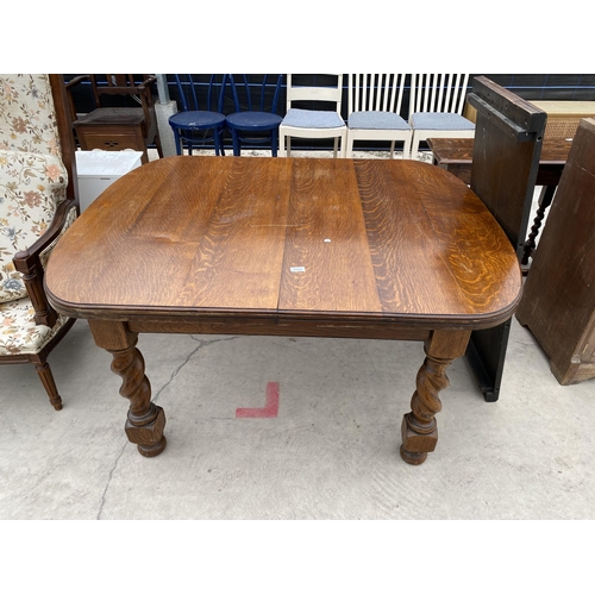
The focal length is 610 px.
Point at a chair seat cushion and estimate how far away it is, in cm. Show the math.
Position in the image: (312, 119)
Opposite edges: (283, 118), (344, 123)
Size in the image = √((344 − 283)² + (123 − 118)²) = 61 px
True size ≈ 39.2 cm
Distance = focal length × true size ÷ size in the image = 610 × 39.2 ÷ 61 = 392.0 cm
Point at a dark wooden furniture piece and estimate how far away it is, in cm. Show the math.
Position in the image: (286, 267)
Opposite edges: (50, 263), (518, 267)
Size in the image = √((518 − 50)² + (267 − 263)²) = 468 px
True size ≈ 151.4 cm
Distance = focal length × true size ÷ size in the image = 610 × 151.4 ÷ 468 = 197.3 cm
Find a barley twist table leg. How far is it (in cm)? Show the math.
Position in the image: (428, 395)
Opposite edges: (409, 463), (449, 332)
Size in the image = √((449 − 409)² + (463 − 332)²) = 137 px
True size ≈ 45.7 cm
Distance = focal length × true size ÷ size in the image = 610 × 45.7 ÷ 137 = 203.5 cm
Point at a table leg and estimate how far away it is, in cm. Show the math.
Position in the image: (132, 386)
Opposite edges: (110, 321), (156, 455)
Size in the image = √((156 − 110)² + (455 − 321)²) = 142 px
True size ≈ 48.5 cm
Distance = focal length × true size ÷ size in the image = 610 × 48.5 ÷ 142 = 208.3 cm
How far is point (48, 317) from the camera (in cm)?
229.8
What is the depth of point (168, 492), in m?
2.157
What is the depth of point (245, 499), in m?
2.137
